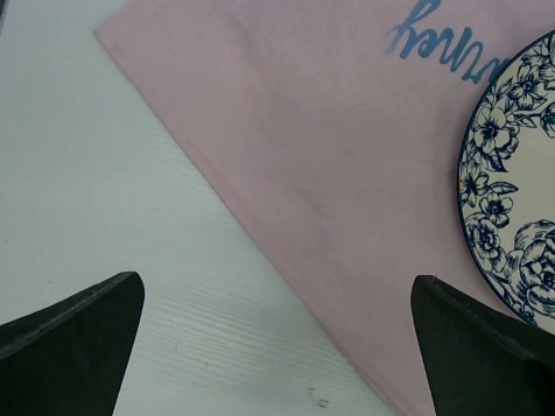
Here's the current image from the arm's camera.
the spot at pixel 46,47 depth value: 0.326 m
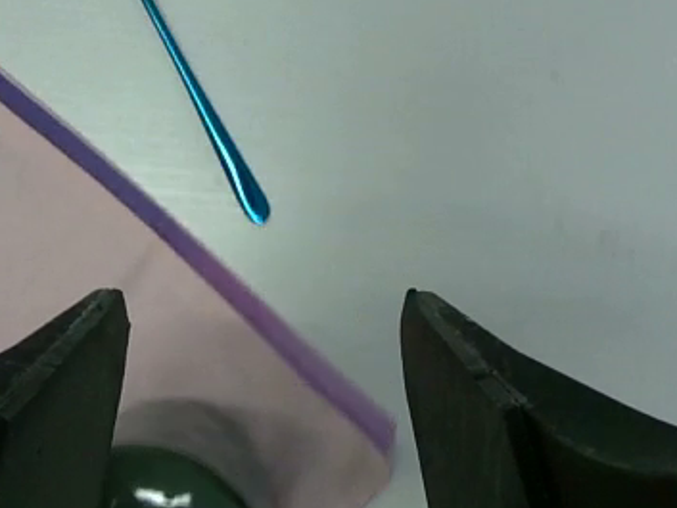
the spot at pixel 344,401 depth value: 0.328 m
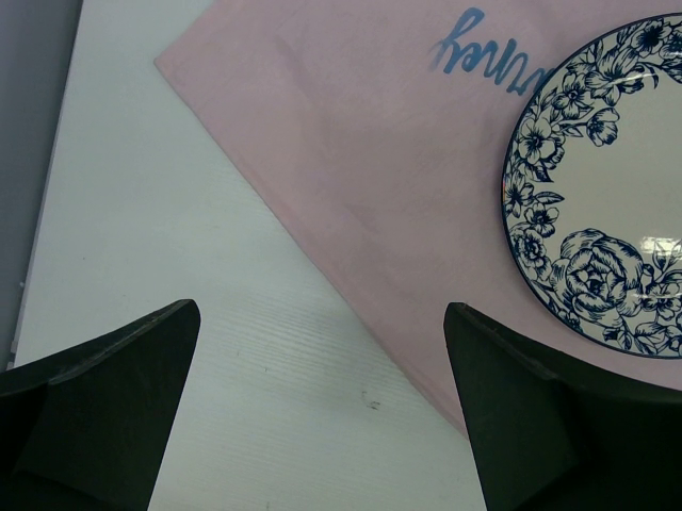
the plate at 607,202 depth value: 0.278 m
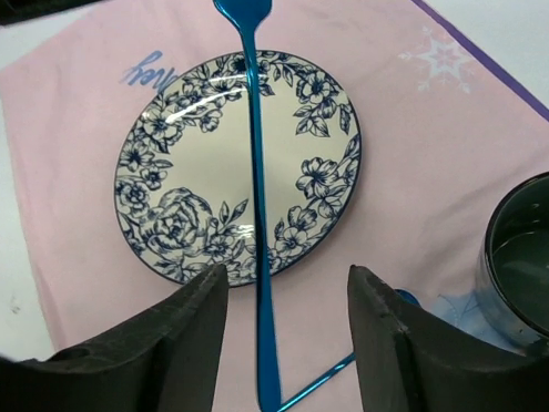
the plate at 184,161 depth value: 0.393 m
